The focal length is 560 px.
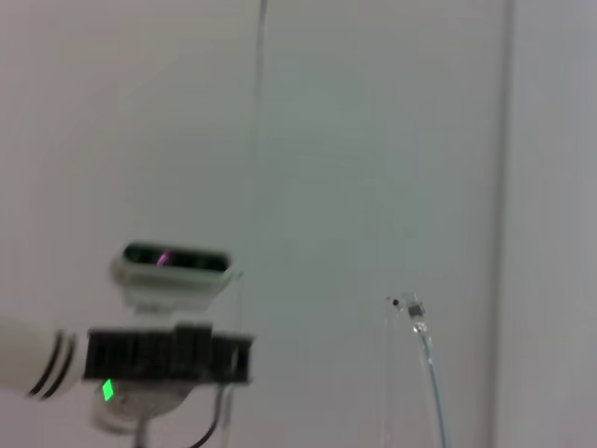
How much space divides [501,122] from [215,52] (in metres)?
0.434

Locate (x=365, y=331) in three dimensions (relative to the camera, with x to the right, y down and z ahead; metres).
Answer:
(0.095, 0.152, 0.800)

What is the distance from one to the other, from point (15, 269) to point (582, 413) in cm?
68.6

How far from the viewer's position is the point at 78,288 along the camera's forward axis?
2.340 feet

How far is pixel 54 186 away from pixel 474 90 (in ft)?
1.971

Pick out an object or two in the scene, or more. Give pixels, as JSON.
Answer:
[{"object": "clear glasses", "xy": [425, 347]}]

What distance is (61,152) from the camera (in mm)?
719

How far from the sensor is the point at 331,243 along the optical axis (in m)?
0.795

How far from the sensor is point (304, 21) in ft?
2.602

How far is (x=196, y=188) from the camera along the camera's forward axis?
75.1 centimetres

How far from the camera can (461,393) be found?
0.824m

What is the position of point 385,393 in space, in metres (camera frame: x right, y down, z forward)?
(0.122, 0.238, 0.801)

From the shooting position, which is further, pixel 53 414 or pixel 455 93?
pixel 455 93

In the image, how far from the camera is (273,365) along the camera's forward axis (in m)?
0.770

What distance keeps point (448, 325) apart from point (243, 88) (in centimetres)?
44.6

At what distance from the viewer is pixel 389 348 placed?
80.7 centimetres
